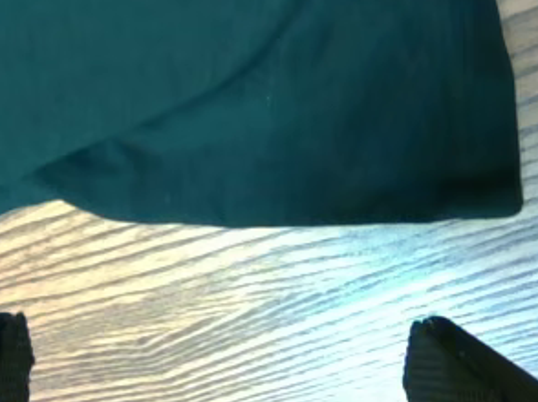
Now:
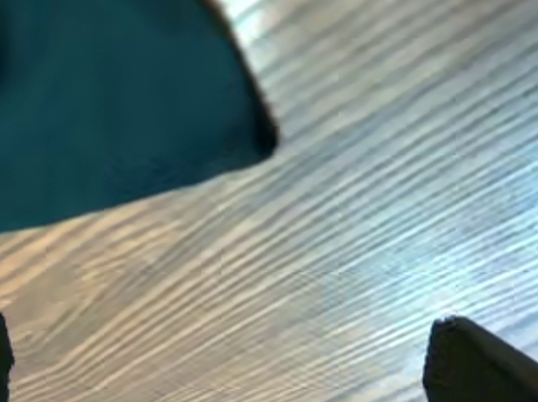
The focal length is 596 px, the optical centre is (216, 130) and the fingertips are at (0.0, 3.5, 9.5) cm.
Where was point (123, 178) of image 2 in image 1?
[332, 199]
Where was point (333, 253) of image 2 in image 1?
[526, 324]
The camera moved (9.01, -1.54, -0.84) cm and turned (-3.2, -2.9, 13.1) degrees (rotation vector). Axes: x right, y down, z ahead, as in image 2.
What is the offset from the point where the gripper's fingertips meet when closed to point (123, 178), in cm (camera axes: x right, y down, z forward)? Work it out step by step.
Match in image 1: (332, 199)
Lens distortion: small
With the camera's turn undone = (332, 199) rotated by (3.2, 2.9, -13.1) degrees = (372, 135)
Shift in x = 372 - 123 = 249 px
Pixels from centre = 372 - 216 = 156 px
Depth = (focal length * move right - pixels from centre * move ahead) / shift = (596 * 9.01 - 156 * (-0.84)) / 249 = (5369.96 - (-131.04)) / 249 = 5501 / 249 = 22.1 cm
Right of the camera = (x - centre x) * depth / focal length = (123 - 216) * 22.1 / 596 = -3.4 cm
Down from the camera = (y - centre y) * depth / focal length = (178 - 130) * 22.1 / 596 = 1.8 cm
Offset = (right, down, depth) - fingertips = (-3.4, 1.8, 22.1) - (0.0, 3.5, 9.5) = (-3.4, -1.7, 12.6) cm
Between the fingers? no
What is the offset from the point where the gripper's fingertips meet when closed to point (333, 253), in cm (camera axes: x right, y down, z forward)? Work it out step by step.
Match in image 1: (526, 324)
Lens distortion: small
With the camera's turn undone = (526, 324) rotated by (3.2, 2.9, -13.1) degrees = (594, 214)
Shift in x = 594 - 333 = 261 px
Pixels from centre = 594 - 216 = 378 px
Depth = (focal length * move right - pixels from centre * move ahead) / shift = (596 * 9.01 - 378 * (-0.84)) / 261 = (5369.96 - (-317.52)) / 261 = 5687.48 / 261 = 21.8 cm
Right of the camera = (x - centre x) * depth / focal length = (333 - 216) * 21.8 / 596 = 4.3 cm
Down from the camera = (y - centre y) * depth / focal length = (253 - 130) * 21.8 / 596 = 4.5 cm
Offset = (right, down, depth) - fingertips = (4.3, 4.5, 21.8) - (0.0, 3.5, 9.5) = (4.3, 1.0, 12.3) cm
Between the fingers? no
